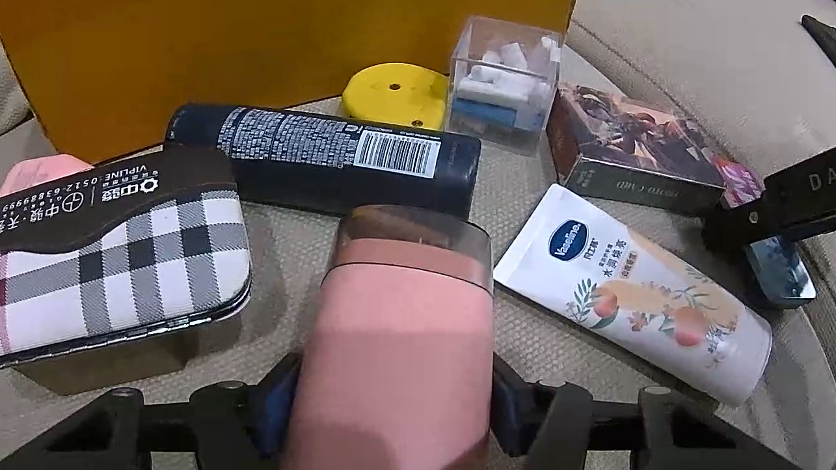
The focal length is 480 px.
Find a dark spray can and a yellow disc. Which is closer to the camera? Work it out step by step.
Dark spray can: pixel (328, 159), depth ~ 17.7 cm
Yellow disc: pixel (393, 94), depth ~ 21.5 cm
Compare the depths: 17.7 < 21.5
Closer: dark spray can
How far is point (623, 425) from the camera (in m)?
0.09
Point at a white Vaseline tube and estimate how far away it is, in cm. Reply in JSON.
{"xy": [634, 289], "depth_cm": 15.5}
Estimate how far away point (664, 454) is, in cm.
6.6
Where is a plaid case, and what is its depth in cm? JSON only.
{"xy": [101, 256], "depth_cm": 11.7}
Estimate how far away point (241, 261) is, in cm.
12.6
